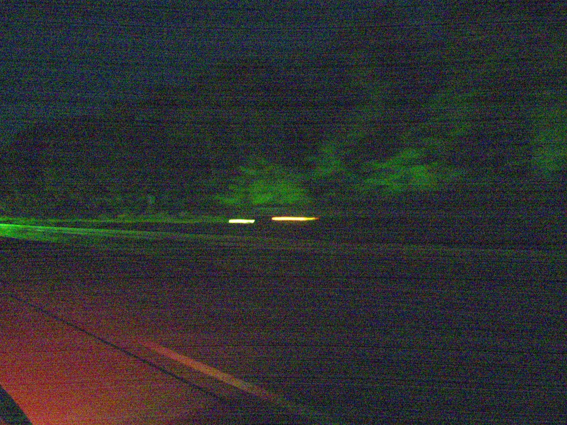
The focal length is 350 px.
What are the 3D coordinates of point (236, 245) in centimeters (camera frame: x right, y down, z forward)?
(-136, 92, 1010)

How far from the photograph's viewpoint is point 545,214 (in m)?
6.44

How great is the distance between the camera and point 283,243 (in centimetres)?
899

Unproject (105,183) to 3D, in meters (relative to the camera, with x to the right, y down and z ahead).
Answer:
(-27.09, -4.31, 52.73)

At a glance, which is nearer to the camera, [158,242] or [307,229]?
[307,229]

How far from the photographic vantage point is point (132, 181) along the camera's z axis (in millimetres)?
51130

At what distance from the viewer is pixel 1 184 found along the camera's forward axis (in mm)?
77355

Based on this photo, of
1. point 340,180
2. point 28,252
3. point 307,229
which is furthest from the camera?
point 340,180

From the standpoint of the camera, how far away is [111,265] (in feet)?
33.7

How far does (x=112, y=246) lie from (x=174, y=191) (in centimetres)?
3212

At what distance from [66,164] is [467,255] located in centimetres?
5908

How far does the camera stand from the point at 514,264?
5976 mm

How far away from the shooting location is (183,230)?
41.1ft

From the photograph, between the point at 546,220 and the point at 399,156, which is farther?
the point at 399,156

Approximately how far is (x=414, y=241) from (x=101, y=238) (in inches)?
526

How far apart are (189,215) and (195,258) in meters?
29.3

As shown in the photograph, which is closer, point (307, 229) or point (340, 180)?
point (307, 229)

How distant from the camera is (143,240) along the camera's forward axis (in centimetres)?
1347

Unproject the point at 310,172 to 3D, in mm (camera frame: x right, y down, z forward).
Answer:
(2624, -3884, 35171)

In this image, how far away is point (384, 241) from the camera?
7.42 meters

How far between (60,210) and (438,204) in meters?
75.8

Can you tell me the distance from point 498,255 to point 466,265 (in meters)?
0.65

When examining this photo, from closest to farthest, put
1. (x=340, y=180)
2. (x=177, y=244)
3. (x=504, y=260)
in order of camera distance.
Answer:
(x=504, y=260) → (x=177, y=244) → (x=340, y=180)
